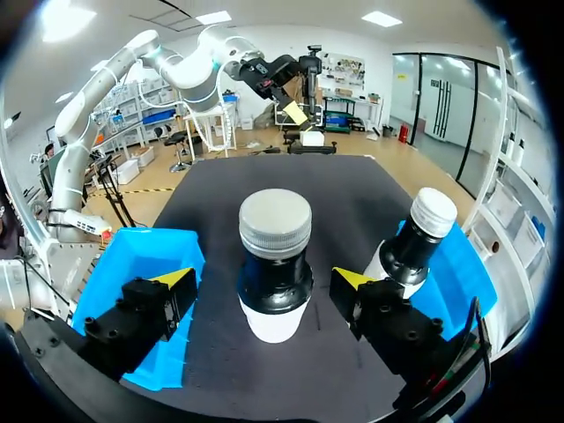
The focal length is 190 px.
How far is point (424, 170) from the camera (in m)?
2.274
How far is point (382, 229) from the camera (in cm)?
34.8
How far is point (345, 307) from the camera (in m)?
0.082
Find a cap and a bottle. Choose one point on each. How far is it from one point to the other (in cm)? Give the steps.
Cap: pixel (275, 216), depth ≈ 9.1 cm
Bottle: pixel (400, 259), depth ≈ 12.6 cm
Offset in the image plane ≈ 11.5 cm
Depth offset = 12.6 - 9.1 = 3.5 cm
Straight-line distance = sqrt(offset in the image plane^2 + depth offset^2) = sqrt(11.5^2 + 3.5^2) = 12.0 cm
